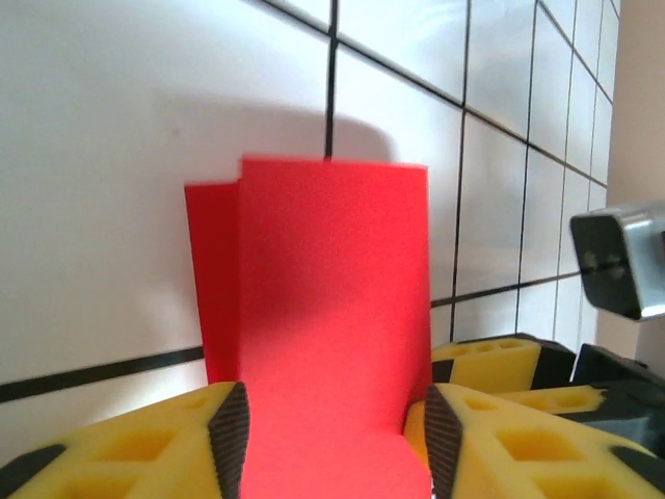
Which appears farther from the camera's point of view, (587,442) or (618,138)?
(618,138)

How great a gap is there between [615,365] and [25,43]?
0.211 meters

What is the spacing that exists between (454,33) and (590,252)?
12.1 centimetres

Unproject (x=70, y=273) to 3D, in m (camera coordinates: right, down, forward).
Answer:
(-0.055, 0.005, 0.087)

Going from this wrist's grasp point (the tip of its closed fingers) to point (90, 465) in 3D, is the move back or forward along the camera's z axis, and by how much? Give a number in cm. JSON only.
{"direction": "back", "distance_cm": 3.3}

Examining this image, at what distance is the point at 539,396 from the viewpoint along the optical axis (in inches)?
5.48

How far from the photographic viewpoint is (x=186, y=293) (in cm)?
10.7

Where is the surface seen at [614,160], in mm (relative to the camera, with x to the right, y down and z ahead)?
(382, -123, 547)

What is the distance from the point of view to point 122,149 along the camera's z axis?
93mm

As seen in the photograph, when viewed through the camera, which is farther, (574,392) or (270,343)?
(574,392)

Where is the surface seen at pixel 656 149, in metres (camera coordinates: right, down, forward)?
(0.420, -0.133, 0.525)

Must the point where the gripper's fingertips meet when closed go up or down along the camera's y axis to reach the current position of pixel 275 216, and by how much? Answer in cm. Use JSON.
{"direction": "up", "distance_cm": 4.3}

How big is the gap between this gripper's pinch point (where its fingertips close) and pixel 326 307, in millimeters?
30

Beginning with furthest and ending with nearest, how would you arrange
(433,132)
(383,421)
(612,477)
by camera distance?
(433,132) > (383,421) > (612,477)

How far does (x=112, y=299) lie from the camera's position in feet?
0.307

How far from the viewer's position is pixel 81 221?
8.8 centimetres

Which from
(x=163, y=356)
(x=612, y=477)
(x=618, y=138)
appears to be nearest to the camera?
(x=612, y=477)

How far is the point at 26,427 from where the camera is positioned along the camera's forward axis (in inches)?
3.27

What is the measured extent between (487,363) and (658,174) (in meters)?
0.512

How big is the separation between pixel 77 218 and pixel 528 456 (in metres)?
0.101

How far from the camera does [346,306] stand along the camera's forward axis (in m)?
0.121

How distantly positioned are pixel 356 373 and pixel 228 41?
10.2cm

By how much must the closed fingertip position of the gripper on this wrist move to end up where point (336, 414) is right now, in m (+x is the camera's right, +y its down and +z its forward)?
(0.000, 0.014, 0.029)

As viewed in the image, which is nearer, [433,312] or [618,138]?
[433,312]

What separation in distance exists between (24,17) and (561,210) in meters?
0.387

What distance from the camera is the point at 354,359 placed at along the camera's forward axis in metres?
0.125

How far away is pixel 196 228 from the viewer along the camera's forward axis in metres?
0.106
